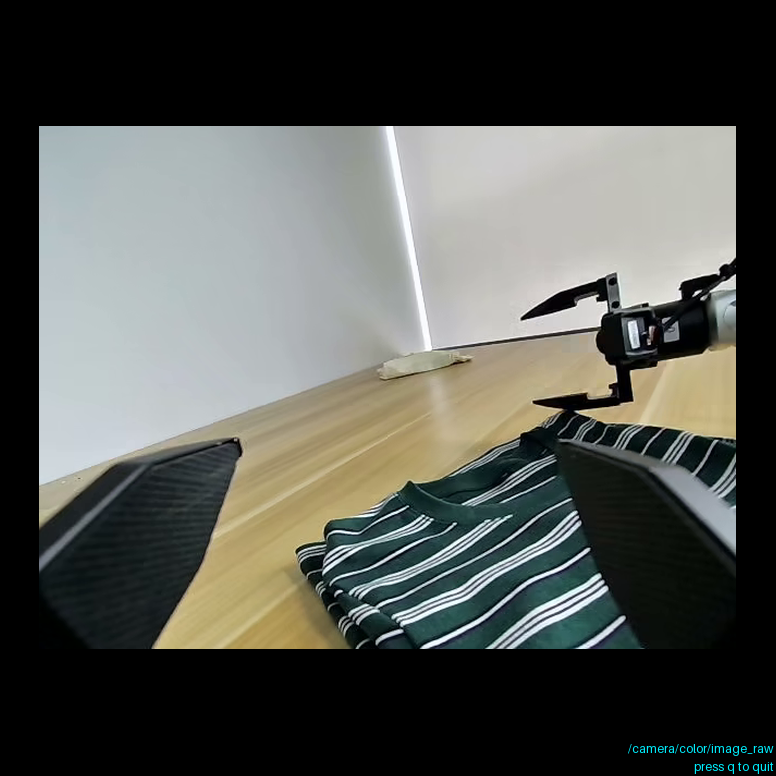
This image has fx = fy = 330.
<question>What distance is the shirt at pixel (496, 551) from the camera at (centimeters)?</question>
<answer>~20.8 cm</answer>
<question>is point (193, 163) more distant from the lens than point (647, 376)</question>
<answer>yes</answer>
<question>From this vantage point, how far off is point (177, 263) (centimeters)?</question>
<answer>~61.2 cm</answer>
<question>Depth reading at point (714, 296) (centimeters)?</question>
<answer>~26.0 cm</answer>
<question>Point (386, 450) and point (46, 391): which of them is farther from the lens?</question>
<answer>point (46, 391)</answer>
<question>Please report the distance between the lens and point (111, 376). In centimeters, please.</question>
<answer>~55.5 cm</answer>
